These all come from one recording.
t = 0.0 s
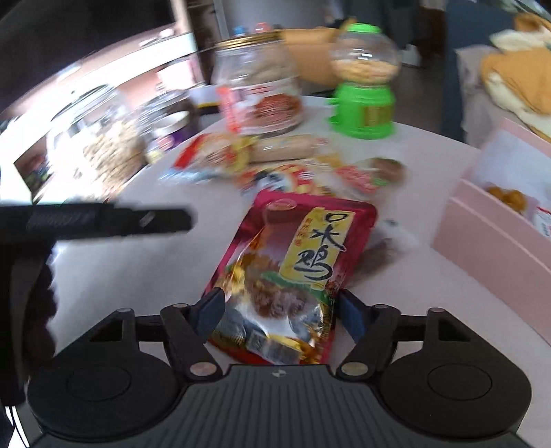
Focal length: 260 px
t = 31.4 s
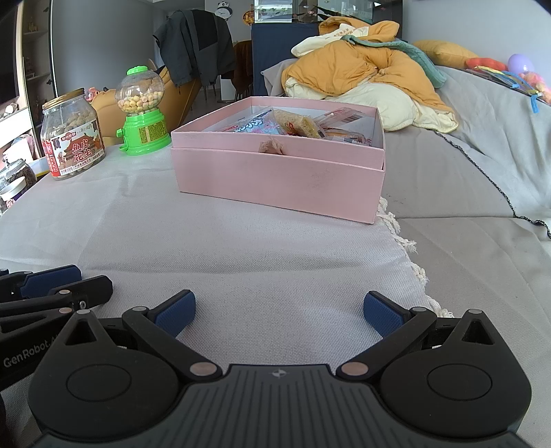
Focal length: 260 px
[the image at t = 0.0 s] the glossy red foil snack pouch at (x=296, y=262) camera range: 12.9 centimeters
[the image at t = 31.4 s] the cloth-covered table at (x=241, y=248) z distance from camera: 19.1 centimeters
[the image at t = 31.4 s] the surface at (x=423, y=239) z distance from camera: 33.1 centimeters
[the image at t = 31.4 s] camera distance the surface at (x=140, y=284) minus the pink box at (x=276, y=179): -5.6 centimeters
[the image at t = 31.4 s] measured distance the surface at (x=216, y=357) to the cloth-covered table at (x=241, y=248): 8.7 centimeters
